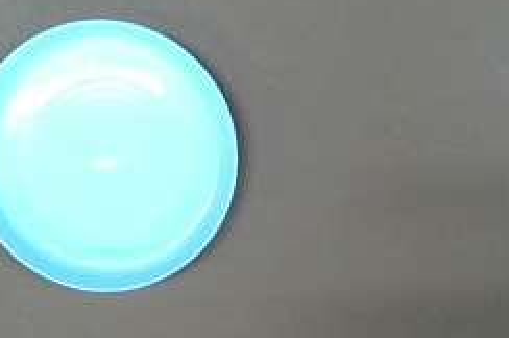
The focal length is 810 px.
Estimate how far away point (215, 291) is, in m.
0.586
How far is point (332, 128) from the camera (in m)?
0.568
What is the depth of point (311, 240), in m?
0.579
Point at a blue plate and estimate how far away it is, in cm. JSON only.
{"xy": [105, 134], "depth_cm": 56.5}
